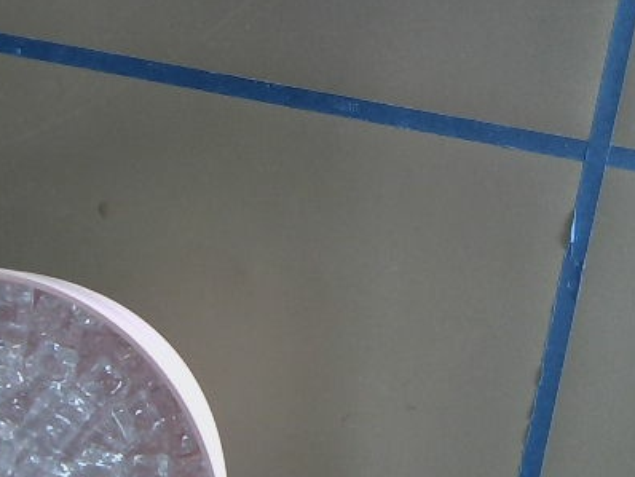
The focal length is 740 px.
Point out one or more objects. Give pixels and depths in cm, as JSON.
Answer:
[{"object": "ice", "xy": [32, 469], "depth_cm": 34.6}]

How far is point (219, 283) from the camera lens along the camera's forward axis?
37.4 cm

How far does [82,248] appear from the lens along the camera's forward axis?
379mm

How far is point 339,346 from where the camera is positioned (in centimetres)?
37.1

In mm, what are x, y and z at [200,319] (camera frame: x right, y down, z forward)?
(-59, 41, 376)

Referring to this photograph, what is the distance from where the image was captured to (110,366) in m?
0.339

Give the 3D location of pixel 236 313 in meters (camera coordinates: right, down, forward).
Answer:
(-0.040, 0.037, 0.374)

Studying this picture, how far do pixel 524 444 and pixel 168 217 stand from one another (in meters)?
0.209

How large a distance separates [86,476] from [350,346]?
13.5 cm

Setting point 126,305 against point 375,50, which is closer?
point 375,50

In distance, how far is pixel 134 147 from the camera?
0.372 metres

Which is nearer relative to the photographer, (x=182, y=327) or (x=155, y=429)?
(x=155, y=429)

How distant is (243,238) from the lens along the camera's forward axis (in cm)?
37.1

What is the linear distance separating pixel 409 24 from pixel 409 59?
0.056 ft

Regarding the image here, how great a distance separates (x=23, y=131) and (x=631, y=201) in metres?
0.304

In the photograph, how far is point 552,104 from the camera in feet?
1.149

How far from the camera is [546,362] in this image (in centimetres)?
36.3
